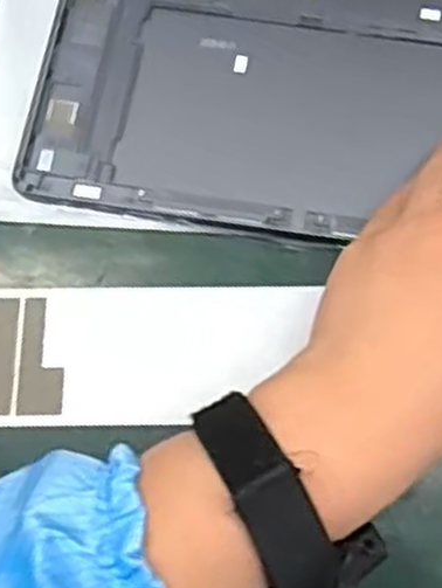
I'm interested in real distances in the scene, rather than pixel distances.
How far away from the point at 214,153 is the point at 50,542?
0.195 m

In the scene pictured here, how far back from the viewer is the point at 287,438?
280mm

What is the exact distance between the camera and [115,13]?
1.358 ft

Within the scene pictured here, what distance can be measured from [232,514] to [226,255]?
0.508 ft

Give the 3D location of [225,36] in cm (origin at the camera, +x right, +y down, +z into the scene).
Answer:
(0.2, -12.2, 40.8)

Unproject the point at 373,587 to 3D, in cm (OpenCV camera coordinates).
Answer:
(6.1, 11.5, 36.1)

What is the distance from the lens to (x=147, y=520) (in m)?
0.280

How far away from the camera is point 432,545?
0.358 meters

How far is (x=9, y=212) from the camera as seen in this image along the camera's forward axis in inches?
15.71

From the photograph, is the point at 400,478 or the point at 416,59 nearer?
the point at 400,478

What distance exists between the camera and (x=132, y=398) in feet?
1.260

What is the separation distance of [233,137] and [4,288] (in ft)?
0.399

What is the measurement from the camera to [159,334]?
38.9 centimetres

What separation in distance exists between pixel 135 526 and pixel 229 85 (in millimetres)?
212

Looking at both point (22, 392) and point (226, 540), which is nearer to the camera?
point (226, 540)

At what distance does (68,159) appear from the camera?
1.310 feet

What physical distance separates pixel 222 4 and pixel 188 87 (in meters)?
0.046

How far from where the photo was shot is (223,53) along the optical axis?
1.336 feet

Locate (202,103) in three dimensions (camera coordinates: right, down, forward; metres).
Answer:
(-0.009, -0.088, 0.404)

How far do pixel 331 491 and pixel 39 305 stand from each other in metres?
0.171
